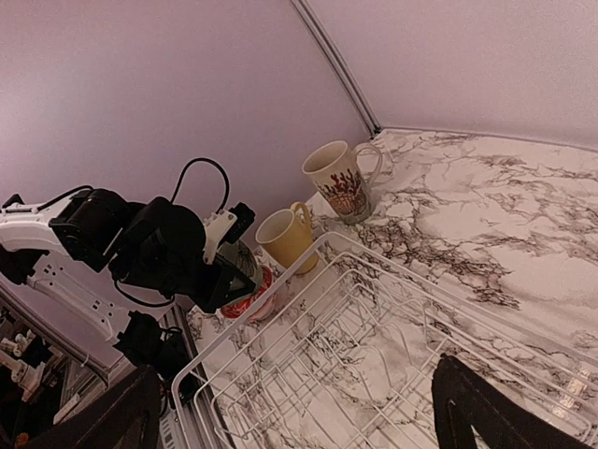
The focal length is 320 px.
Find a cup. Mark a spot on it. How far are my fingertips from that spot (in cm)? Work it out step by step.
Where the fingertips would meet: pixel (295, 385), depth: about 9.4 cm
Cup: pixel (331, 167), depth: about 52.3 cm
Ahead = object depth - fingertip depth = 52.3 - 9.4 = 42.9 cm
Right of the fingertips: about 6.4 cm
Down from the fingertips: about -14.1 cm
Straight-line distance = sqrt(ahead^2 + right^2 + down^2) = sqrt(42.9^2 + 6.4^2 + (-14.1)^2) = 45.6 cm
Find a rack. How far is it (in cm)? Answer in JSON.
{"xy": [334, 371], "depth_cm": 39.4}
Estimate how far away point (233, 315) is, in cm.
54.5
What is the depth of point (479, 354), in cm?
29.7
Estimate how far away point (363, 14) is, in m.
0.60
